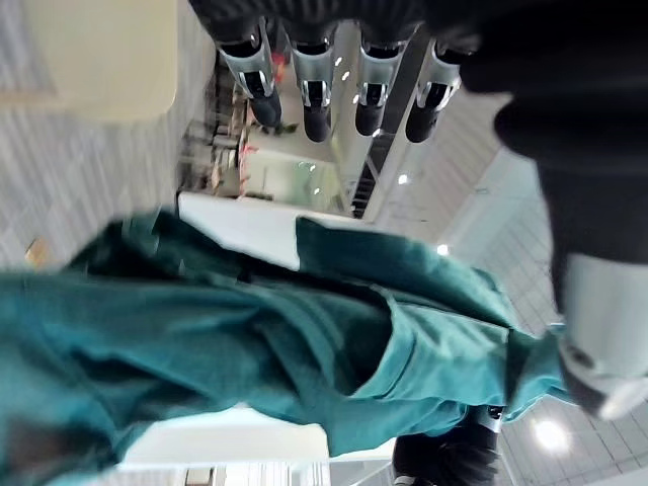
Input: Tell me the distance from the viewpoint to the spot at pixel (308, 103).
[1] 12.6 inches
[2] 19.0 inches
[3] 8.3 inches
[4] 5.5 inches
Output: 4
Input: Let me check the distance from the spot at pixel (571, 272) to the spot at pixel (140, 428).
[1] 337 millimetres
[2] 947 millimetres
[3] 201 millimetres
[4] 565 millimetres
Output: 3
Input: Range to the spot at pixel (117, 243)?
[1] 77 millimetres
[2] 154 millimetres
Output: 2
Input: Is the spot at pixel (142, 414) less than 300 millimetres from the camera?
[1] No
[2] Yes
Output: 2
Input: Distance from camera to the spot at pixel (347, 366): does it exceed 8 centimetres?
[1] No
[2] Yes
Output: 2
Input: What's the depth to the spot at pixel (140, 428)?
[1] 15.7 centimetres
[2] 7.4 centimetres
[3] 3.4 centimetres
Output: 1
